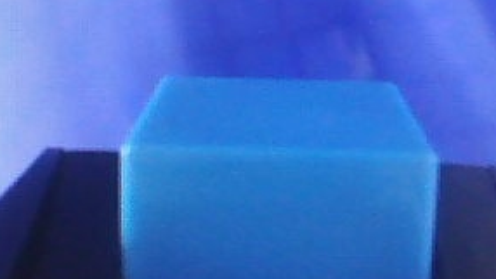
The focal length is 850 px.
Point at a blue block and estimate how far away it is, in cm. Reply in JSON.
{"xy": [278, 196], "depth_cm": 9.0}
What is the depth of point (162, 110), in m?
0.101
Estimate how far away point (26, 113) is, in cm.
33.3
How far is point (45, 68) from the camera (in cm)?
34.4
